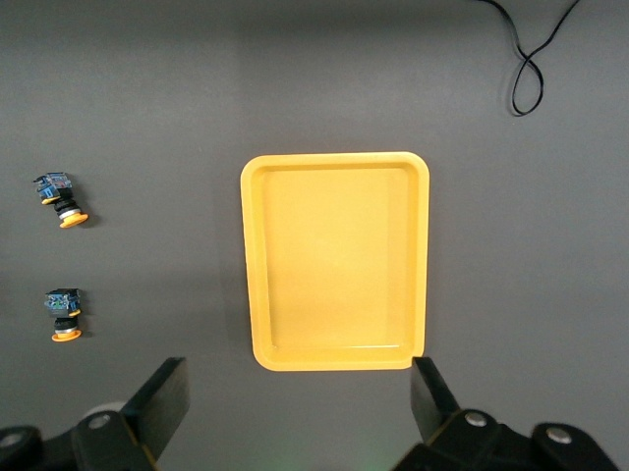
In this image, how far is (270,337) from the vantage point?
2.007 feet

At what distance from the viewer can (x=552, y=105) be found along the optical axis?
0.526 metres

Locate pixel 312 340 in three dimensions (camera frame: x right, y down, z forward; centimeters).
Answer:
(-0.9, 16.8, 61.4)

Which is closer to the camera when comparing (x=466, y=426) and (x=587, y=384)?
(x=466, y=426)

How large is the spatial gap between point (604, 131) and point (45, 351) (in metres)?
0.937

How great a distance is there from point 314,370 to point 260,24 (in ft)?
1.697

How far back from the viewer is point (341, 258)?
581 millimetres

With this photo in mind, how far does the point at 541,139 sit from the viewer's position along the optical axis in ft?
1.759

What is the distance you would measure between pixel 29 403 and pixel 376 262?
65.0cm

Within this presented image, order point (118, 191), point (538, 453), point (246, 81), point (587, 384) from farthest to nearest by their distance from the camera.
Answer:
point (587, 384), point (118, 191), point (246, 81), point (538, 453)

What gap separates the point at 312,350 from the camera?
615mm

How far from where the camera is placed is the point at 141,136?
55.6 cm

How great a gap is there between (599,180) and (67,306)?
82.1 cm

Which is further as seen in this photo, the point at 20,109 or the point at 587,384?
the point at 587,384

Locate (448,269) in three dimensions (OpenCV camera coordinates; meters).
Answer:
(0.201, 0.050, 0.581)

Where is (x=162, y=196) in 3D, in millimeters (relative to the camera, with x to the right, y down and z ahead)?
(-234, -61, 574)

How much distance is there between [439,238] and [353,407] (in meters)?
0.318

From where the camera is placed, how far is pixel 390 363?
59.1 centimetres

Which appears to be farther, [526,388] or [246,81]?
[526,388]

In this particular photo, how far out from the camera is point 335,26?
515 millimetres

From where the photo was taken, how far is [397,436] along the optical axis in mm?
648

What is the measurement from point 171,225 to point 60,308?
218 mm

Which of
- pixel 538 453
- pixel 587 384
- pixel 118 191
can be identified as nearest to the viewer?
pixel 538 453
